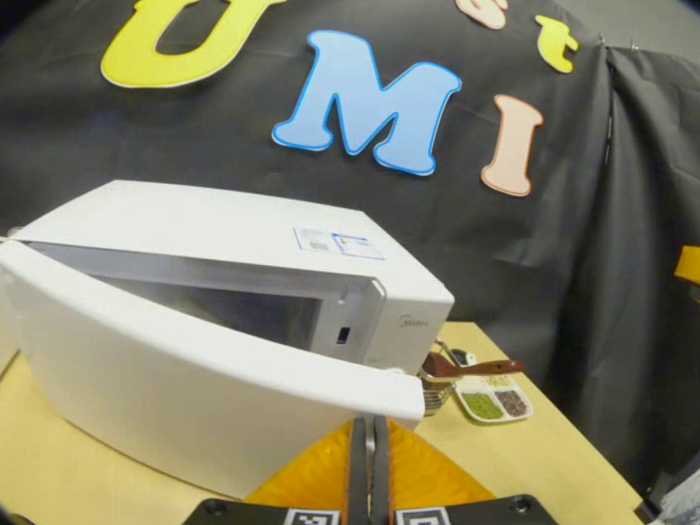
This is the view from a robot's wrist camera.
In camera coordinates, the spot at pixel (435,241) has a depth of 71.8 cm.
In camera coordinates, the white microwave at pixel (206,226) has a depth of 30.0 cm.
In camera coordinates, the spot at pixel (168,391) has a depth of 14.0 cm.
In camera coordinates, the spot at pixel (98,266) has a depth of 20.2 cm.
In camera coordinates, the spot at pixel (438,165) has a depth of 65.3 cm.
